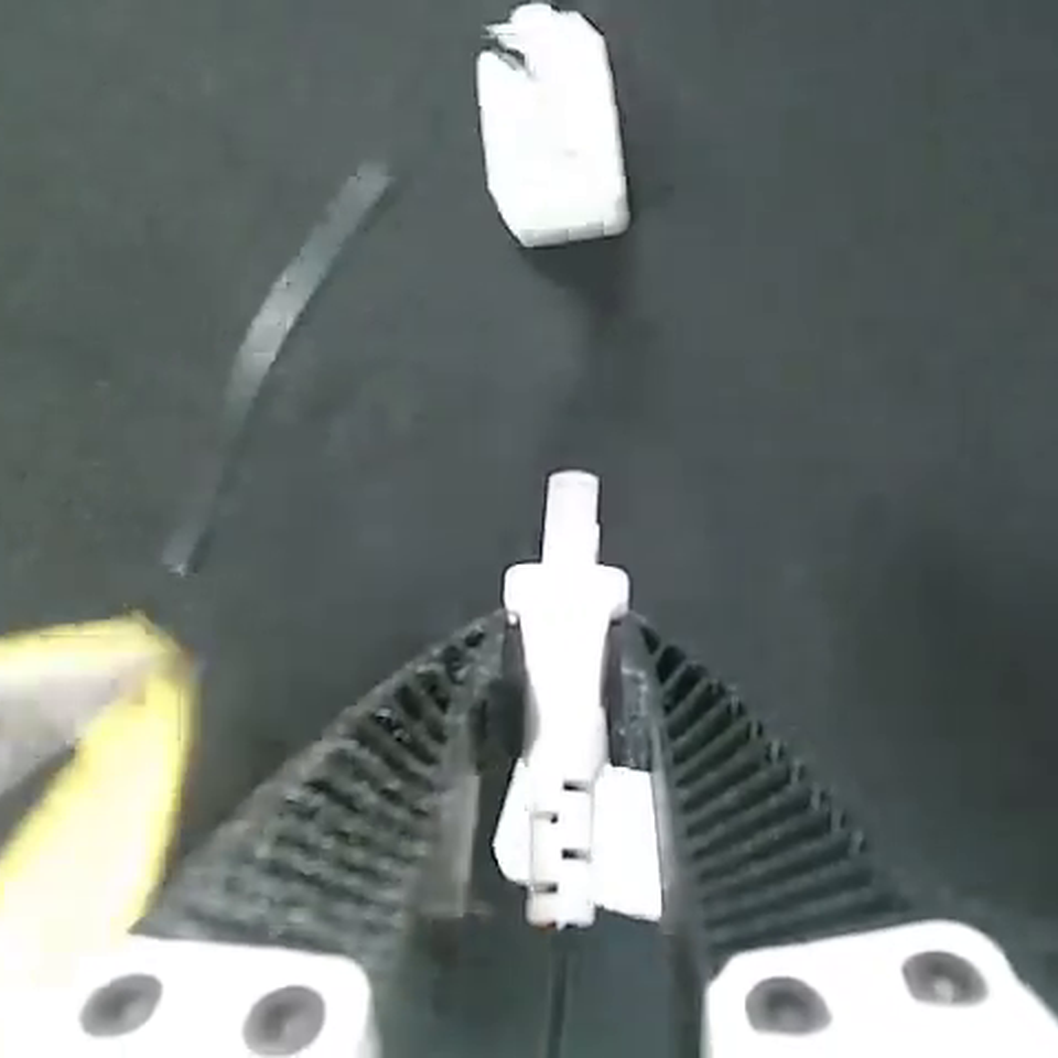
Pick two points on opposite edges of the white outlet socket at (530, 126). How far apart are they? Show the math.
Physical size ≈ 3.2 cm
Edge pixels: (482, 132), (618, 116)
Size in pixels = √((618 − 482)² + (132 − 116)²) = 137 px
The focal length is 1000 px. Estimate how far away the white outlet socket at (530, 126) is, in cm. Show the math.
Depth = focal length × physical size ÷ size in pixels = 1000 × 3.2 ÷ 137 = 23.4 cm
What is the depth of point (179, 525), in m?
0.241
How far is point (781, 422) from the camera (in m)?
0.237
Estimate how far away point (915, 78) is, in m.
0.246
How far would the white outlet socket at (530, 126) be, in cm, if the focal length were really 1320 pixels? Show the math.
Depth = focal length × physical size ÷ size in pixels = 1320 × 3.2 ÷ 137 = 30.8 cm
